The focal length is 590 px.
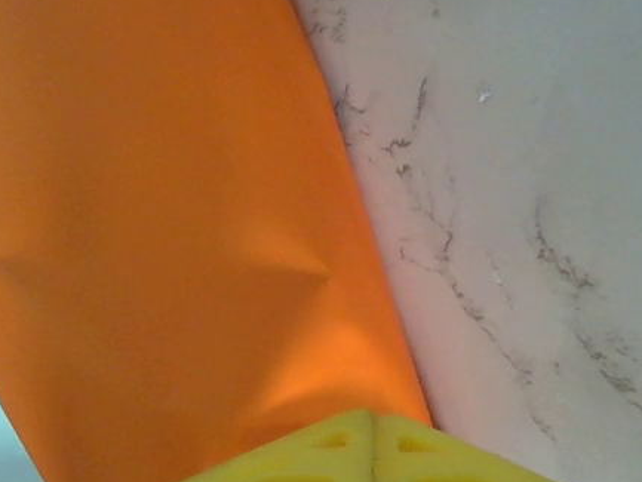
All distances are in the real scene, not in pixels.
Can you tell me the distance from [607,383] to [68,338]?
0.100 metres

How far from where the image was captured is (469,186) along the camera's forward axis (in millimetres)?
126

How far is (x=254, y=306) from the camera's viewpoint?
0.412 ft

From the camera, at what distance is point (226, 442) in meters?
0.116

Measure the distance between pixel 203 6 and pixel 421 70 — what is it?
0.185 ft

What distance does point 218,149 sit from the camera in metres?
0.133

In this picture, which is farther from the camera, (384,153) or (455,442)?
(384,153)

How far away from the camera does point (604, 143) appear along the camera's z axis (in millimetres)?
90

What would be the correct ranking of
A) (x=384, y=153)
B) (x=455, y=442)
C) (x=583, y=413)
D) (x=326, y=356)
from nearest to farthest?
1. (x=455, y=442)
2. (x=583, y=413)
3. (x=326, y=356)
4. (x=384, y=153)

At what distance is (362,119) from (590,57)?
0.081 meters

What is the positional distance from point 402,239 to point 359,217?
0.013 m

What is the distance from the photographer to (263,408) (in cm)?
12.0

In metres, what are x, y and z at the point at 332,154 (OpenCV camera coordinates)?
(0.003, -0.024, 0.160)

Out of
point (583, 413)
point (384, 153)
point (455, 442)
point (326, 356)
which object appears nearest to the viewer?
point (455, 442)

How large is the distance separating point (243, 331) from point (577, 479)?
76 millimetres

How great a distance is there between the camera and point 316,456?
7.6 cm

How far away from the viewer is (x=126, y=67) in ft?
0.425

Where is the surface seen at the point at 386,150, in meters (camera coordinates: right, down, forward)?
(0.018, -0.024, 0.155)

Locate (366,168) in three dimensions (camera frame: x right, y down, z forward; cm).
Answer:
(1.3, -2.1, 16.8)

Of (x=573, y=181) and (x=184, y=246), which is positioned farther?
(x=184, y=246)

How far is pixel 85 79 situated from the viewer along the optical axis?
125mm

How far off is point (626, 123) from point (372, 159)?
84 millimetres

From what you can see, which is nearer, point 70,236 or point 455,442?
point 455,442
